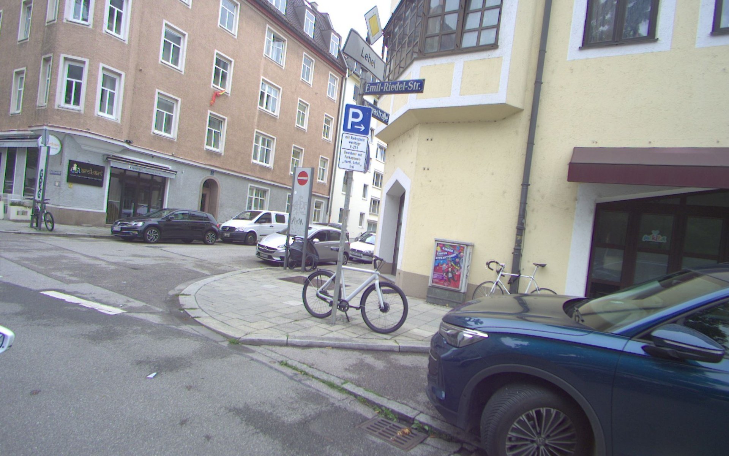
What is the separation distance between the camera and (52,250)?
9.85 meters

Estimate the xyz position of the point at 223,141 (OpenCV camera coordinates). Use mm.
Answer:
(-8566, -5534, 22428)

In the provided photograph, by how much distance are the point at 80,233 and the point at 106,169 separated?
4066 millimetres

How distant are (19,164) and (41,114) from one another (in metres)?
3.76

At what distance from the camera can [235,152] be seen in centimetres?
2321

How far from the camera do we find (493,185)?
25.4 ft

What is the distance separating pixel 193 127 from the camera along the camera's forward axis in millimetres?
20593

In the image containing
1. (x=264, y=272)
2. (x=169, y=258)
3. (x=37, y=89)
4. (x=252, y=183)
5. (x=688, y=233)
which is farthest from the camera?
(x=252, y=183)

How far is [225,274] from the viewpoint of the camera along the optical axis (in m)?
9.44

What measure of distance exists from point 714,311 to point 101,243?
14.9m

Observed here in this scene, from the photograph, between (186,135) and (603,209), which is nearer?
(603,209)

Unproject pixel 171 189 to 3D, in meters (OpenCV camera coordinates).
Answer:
(-10.34, -2.50, 19.92)

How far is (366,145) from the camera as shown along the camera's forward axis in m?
5.65

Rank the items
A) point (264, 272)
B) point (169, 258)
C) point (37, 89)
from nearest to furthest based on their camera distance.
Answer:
point (264, 272) → point (169, 258) → point (37, 89)

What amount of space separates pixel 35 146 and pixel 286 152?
14.0m

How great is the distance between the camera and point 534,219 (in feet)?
24.1

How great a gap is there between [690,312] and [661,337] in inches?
10.5

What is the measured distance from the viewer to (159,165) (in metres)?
19.2

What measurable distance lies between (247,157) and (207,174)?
321cm

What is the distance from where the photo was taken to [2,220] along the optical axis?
14721mm

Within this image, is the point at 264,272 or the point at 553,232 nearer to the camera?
the point at 553,232

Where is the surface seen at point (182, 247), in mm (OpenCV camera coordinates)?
(-6909, 320, 14088)

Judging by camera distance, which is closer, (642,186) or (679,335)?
(679,335)
